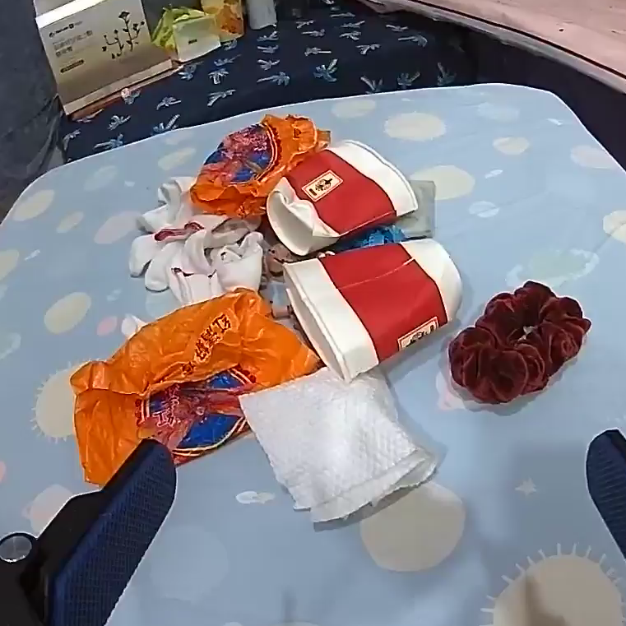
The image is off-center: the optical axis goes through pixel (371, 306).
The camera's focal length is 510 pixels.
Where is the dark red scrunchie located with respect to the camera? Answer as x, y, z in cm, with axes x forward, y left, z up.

28.4, -8.8, -2.5

